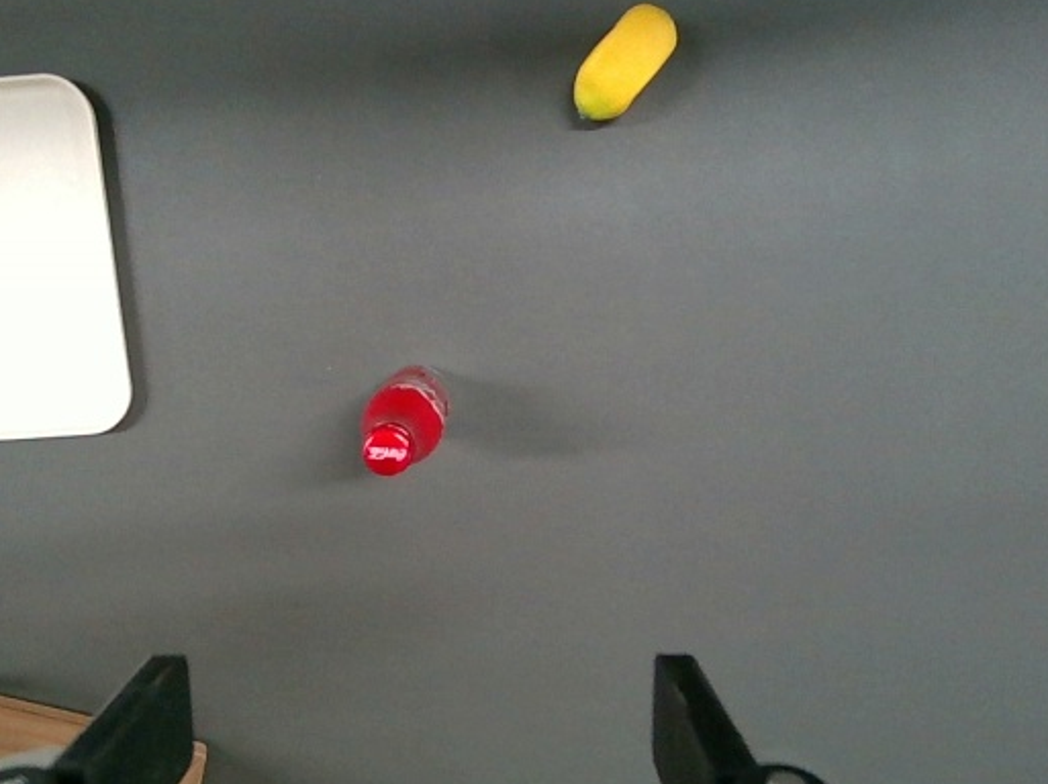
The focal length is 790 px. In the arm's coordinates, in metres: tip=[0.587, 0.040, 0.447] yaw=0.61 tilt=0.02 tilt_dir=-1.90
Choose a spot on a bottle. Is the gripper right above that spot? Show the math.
Bottle: pixel (405, 413)
Spot straight below the gripper: (461, 386)
Error right in the picture ≈ -0.029 m
Error up in the picture ≈ 0.003 m
Picture right, in the arm's axes = (cos(yaw), sin(yaw)) = (cos(0.61), sin(0.61)) = (0.820, 0.573)
Picture up, in the arm's axes = (-sin(yaw), cos(yaw)) = (-0.573, 0.820)
Move = error right · picture right + error up · picture up = -0.029 · (0.820, 0.573) + 0.003 · (-0.573, 0.820) = (-0.025, -0.014) m
Target = tip + move = (0.587, 0.040) + (-0.025, -0.014) = (0.562, 0.026) m
Length of the move = √((-0.025)² + (-0.014)²) = 0.029 m
Lined up (within 0.02 m)? 0.029 ≥ 0.02, so no
